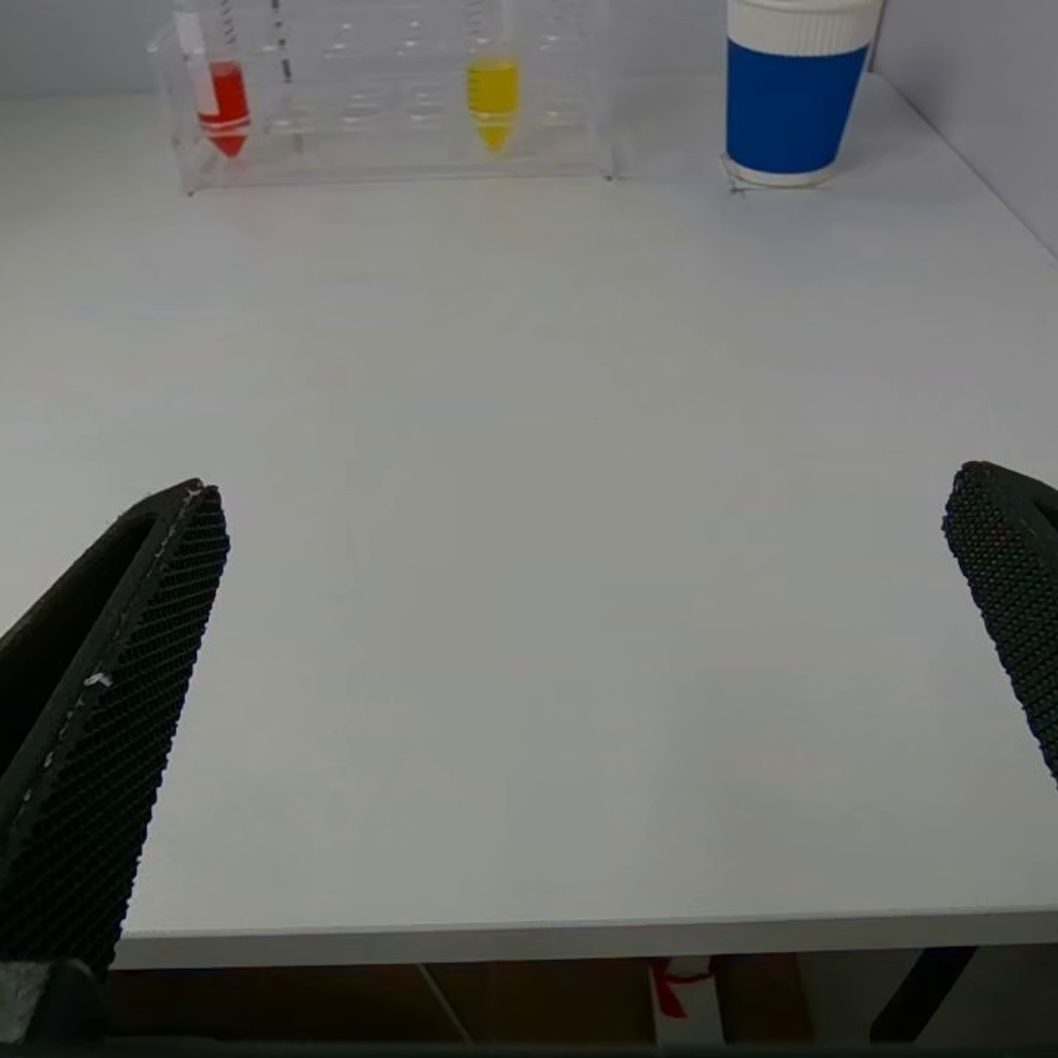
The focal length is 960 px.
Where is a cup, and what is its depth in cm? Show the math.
Position in the image: (795, 119)
Edge pixels: (728, 92), (856, 93)
Apparent span = sqrt((856 - 728)^2 + (93 - 92)^2) = 128 px
Physical span: about 6.2 cm
Depth = focal length * physical span / apparent span = 960 * 6.2 / 128 = 46.5 cm
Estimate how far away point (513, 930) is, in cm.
21.5
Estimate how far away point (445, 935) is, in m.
0.22
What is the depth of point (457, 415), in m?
0.36
